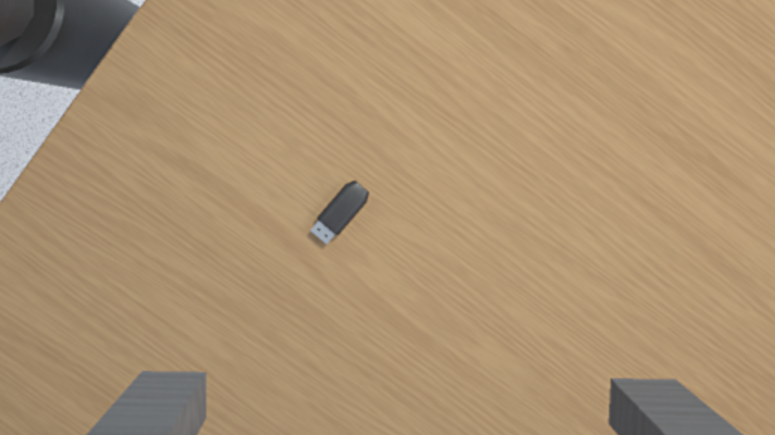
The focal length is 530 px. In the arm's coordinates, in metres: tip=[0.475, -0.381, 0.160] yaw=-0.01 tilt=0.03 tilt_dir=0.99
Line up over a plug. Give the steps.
Plug: pixel (340, 211)
Spot straight below the gripper: (368, 215)
Offset right in the image ≈ -0.018 m
Offset up in the image ≈ 0.005 m
Image right, in the arm's axes = (cos(yaw), sin(yaw)) = (cos(-0.01), sin(-0.01)) = (1.000, -0.010)
Image up, in the arm's axes = (-sin(yaw), cos(yaw)) = (0.010, 1.000)
Move = offset right * image right + offset up * image up = -0.018 * (1.000, -0.010) + 0.005 * (0.010, 1.000) = (-0.018, 0.005) m
New position = tip + move = (0.475, -0.381) + (-0.018, 0.005) = (0.457, -0.376) m
Distance to move = sqrt((-0.018)^2 + 0.005^2) = 0.019 m
Already lined up (within 0.02 m)? 0.019 < 0.02, so yes
